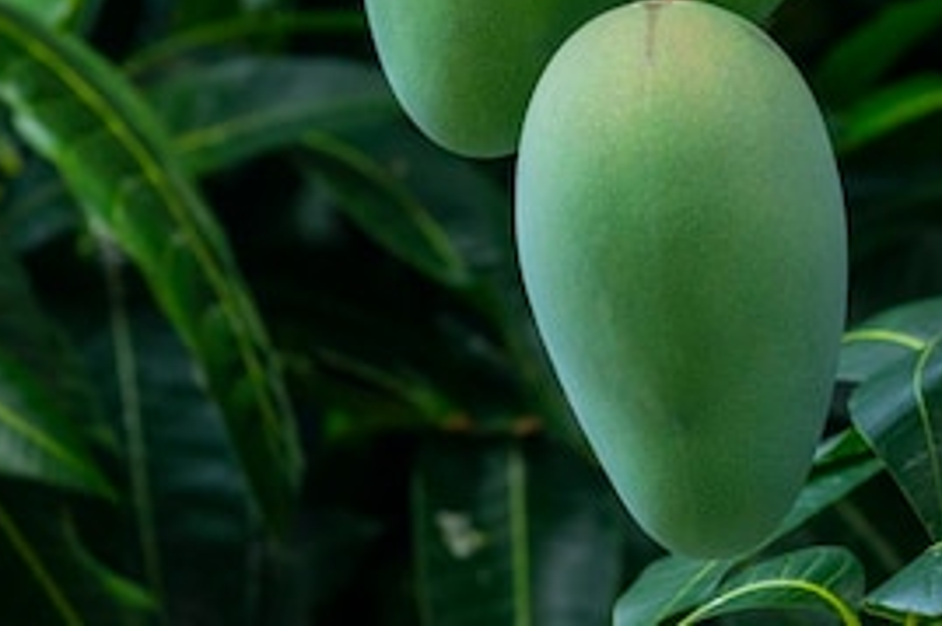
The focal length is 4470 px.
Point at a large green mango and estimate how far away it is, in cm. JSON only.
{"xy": [684, 267], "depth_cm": 91.8}
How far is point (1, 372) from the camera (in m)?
1.511
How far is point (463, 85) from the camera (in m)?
0.977
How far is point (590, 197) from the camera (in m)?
0.923
